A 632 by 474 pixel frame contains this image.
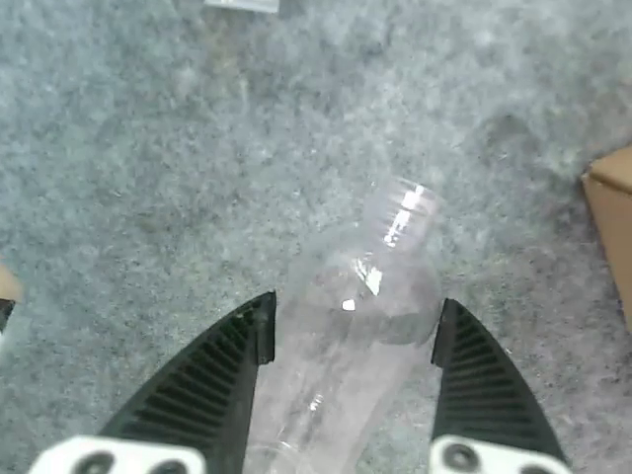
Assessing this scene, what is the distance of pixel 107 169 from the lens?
131 mm

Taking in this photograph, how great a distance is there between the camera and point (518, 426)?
0.273 feet

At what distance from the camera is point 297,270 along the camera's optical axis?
14.4 centimetres

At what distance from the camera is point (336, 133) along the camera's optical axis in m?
0.13

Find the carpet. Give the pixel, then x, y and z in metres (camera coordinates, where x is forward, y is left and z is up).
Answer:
(119, 148), at (0.129, 0.060, 0.026)

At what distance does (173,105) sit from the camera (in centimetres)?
12.5

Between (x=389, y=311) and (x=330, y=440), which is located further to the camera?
(x=330, y=440)

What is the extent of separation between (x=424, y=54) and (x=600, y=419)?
0.494 ft

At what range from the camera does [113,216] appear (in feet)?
0.45

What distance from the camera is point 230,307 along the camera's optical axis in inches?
5.88

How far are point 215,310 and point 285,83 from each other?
0.252ft

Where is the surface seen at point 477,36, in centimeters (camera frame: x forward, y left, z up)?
(11.9, -4.0, 5.4)

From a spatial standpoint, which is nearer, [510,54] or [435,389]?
[510,54]

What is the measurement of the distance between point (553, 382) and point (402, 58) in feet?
0.41

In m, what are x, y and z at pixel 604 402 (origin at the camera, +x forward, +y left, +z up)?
(0.167, -0.105, -0.062)

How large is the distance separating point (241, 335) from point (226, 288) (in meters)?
0.04

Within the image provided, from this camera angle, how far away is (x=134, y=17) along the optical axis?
117 mm
